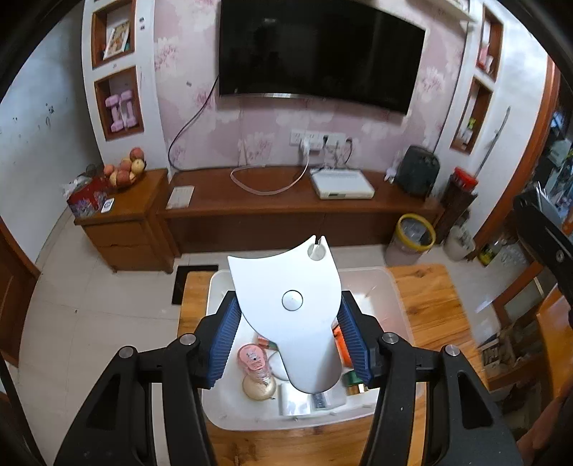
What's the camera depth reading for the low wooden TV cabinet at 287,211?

Around 105.3 cm

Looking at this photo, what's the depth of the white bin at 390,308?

Around 34.7 cm

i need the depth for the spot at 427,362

Around 6.1 cm

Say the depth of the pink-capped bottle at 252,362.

Around 29.5 cm

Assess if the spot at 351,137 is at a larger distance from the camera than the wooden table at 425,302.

Yes

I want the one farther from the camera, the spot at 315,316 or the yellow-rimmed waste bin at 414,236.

The yellow-rimmed waste bin at 414,236

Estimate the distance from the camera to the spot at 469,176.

Around 105.9 cm

